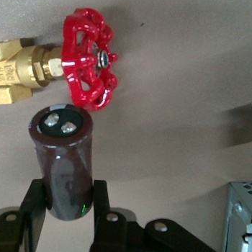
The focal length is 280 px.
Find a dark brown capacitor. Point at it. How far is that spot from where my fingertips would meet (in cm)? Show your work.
Where the fingertips would meet: at (68, 205), depth ≈ 16.4 cm
Dark brown capacitor: at (63, 162), depth ≈ 12.7 cm
Ahead = object depth - fingertip depth = 12.7 - 16.4 = -3.7 cm
Right of the fingertips ≈ 0.0 cm
Down from the fingertips ≈ -3.4 cm
Distance = sqrt(ahead^2 + right^2 + down^2) = sqrt((-3.7)^2 + 0.0^2 + (-3.4)^2) = 5.0 cm
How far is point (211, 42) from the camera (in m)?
0.161
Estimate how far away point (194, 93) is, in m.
0.171
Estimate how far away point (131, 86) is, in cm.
17.2
